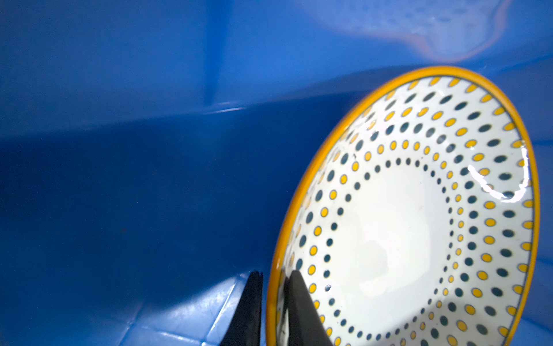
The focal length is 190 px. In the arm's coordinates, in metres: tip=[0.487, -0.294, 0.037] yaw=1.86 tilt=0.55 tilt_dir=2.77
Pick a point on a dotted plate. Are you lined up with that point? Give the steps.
Dotted plate: at (407, 239)
Where the gripper would land: (272, 285)
Gap right in the image ≈ 0.103 m
Gap up in the image ≈ 0.006 m
Image right, in the arm's axes = (cos(yaw), sin(yaw)) = (cos(1.86), sin(1.86)) = (-0.285, 0.958)
Image up, in the arm's axes = (-sin(yaw), cos(yaw)) = (-0.958, -0.285)
Move = gap right × image right + gap up × image up = 0.103 × (-0.285, 0.958) + 0.006 × (-0.958, -0.285) = (-0.035, 0.097) m
New position = tip + move = (0.487, -0.294) + (-0.035, 0.097) = (0.452, -0.197) m
Length of the move = √((-0.035)² + 0.097²) = 0.103 m
Lined up (within 0.02 m)? 0.103 ≥ 0.02, so no
